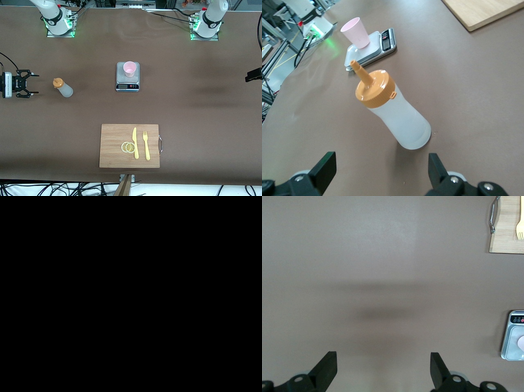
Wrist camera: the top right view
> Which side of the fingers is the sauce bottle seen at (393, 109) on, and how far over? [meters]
right by 0.011 meters
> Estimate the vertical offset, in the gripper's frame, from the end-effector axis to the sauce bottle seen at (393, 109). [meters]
up by 0.039 meters
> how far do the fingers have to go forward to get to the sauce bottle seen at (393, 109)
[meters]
roughly 0.056 meters
